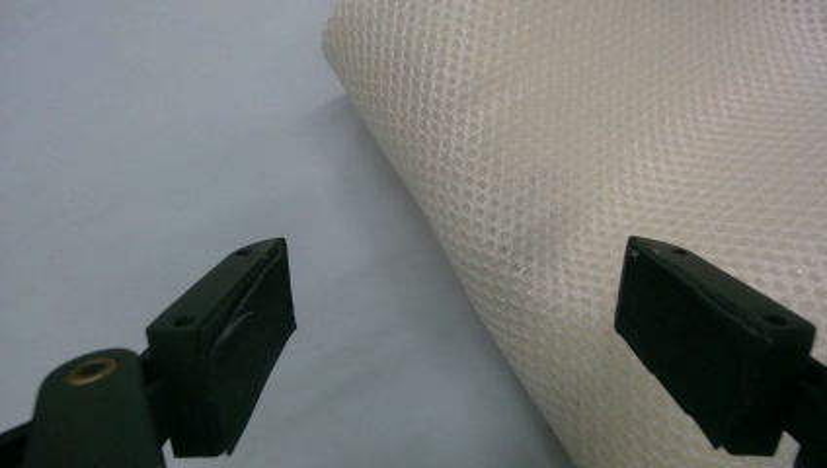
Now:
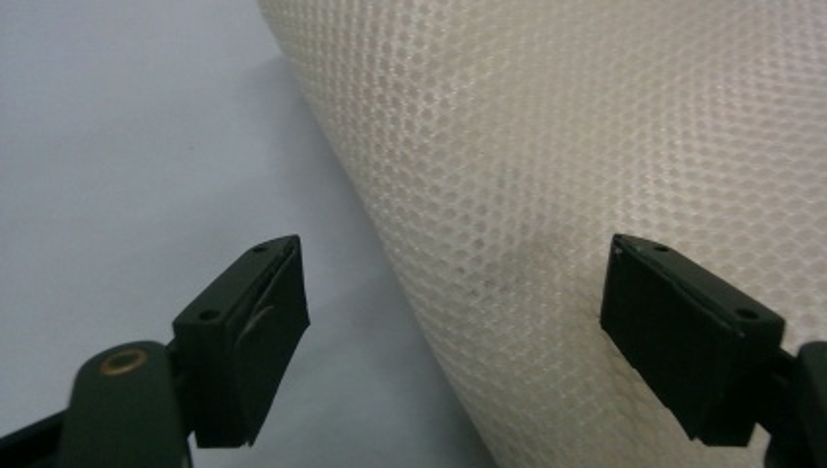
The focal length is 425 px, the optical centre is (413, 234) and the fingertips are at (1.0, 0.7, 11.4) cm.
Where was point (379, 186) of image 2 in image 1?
[432, 184]
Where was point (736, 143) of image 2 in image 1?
[737, 147]
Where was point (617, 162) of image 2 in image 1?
[624, 166]
